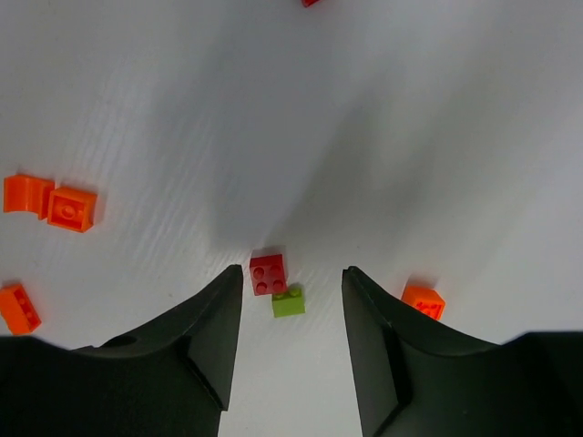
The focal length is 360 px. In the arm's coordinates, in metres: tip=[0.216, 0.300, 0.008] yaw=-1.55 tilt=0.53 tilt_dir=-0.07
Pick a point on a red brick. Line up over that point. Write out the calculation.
Red brick: at (268, 275)
Going straight down, the gripper lands at: (289, 249)
Offset right in the picture: about -0.010 m
Offset up in the picture: about -0.011 m
Picture right, in the arm's axes = (cos(yaw), sin(yaw)) = (cos(-1.55), sin(-1.55)) = (0.021, -1.000)
Picture up, in the arm's axes = (-sin(yaw), cos(yaw)) = (1.000, 0.021)
Move = offset right * picture right + offset up * picture up = -0.010 * (0.021, -1.000) + (-0.011) * (1.000, 0.021) = (-0.011, 0.010) m
Target = tip + move = (0.216, 0.300) + (-0.011, 0.010) = (0.205, 0.310) m
Distance to move = sqrt((-0.011)^2 + 0.010^2) = 0.015 m
Lined up to begin with (within 0.02 m)? 0.015 < 0.02, so yes
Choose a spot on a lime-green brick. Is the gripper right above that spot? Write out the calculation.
Lime-green brick: at (288, 300)
Going straight down, the gripper lands at: (289, 249)
Offset right in the picture: about -0.002 m
Offset up in the picture: about -0.026 m
Picture right, in the arm's axes = (cos(yaw), sin(yaw)) = (cos(-1.55), sin(-1.55)) = (0.021, -1.000)
Picture up, in the arm's axes = (-sin(yaw), cos(yaw)) = (1.000, 0.021)
Move = offset right * picture right + offset up * picture up = -0.002 * (0.021, -1.000) + (-0.026) * (1.000, 0.021) = (-0.026, 0.001) m
Target = tip + move = (0.216, 0.300) + (-0.026, 0.001) = (0.190, 0.301) m
Distance to move = sqrt((-0.026)^2 + 0.001^2) = 0.026 m
Lined up (within 0.02 m)? 0.026 >= 0.02, so no
